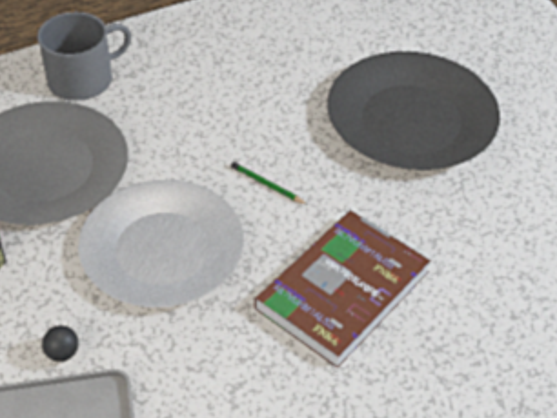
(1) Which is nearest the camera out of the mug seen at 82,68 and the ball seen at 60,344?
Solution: the ball
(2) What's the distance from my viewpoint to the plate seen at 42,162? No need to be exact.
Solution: 130 centimeters
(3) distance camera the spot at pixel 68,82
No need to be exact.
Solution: 135 centimeters
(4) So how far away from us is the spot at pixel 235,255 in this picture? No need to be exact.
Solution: 119 centimeters
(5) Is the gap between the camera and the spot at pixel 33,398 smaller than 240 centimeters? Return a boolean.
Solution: true
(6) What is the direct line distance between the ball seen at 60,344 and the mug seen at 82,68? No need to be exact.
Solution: 41 centimeters
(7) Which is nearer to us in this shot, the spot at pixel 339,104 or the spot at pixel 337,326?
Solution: the spot at pixel 337,326
